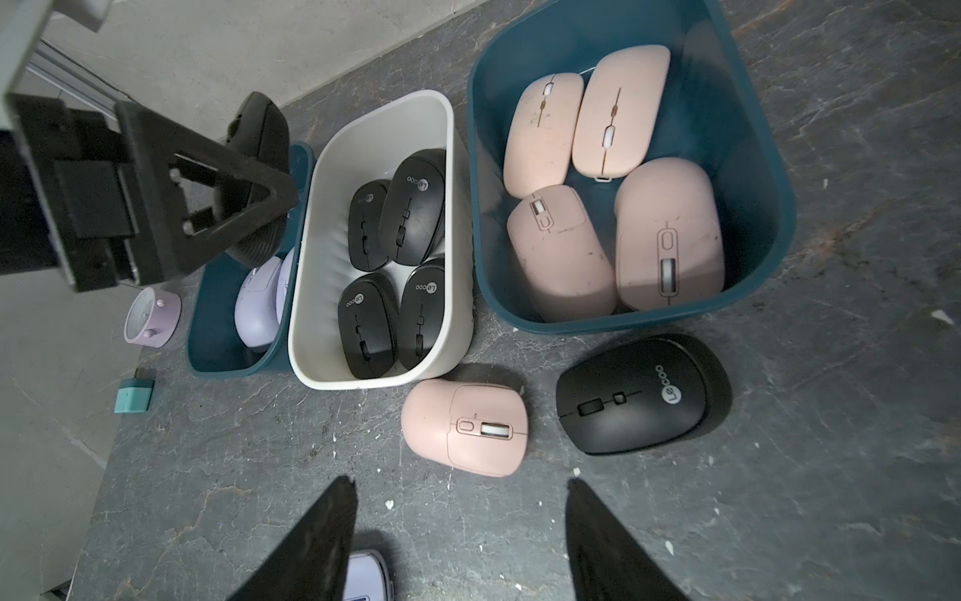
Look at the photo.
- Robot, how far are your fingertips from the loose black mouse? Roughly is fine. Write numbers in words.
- One hundred forty-five millimetres
